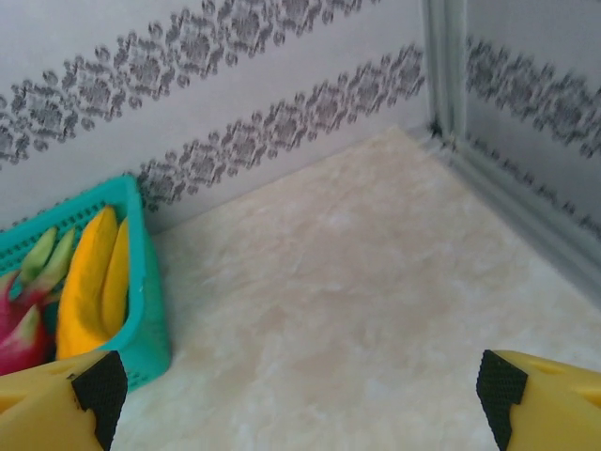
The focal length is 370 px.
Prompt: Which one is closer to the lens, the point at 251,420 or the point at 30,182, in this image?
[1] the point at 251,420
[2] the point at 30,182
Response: 1

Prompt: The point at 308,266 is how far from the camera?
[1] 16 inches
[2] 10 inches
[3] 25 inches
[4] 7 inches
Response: 1

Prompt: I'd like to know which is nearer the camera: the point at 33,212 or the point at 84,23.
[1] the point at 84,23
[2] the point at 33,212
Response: 1

